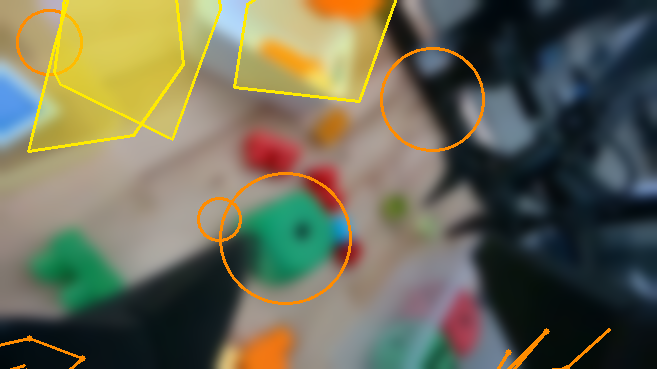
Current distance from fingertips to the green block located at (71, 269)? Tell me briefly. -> roughly 10.6 inches
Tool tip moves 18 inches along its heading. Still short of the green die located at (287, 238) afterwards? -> No.
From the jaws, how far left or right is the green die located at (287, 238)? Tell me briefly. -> Approximately 2.1 inches left.
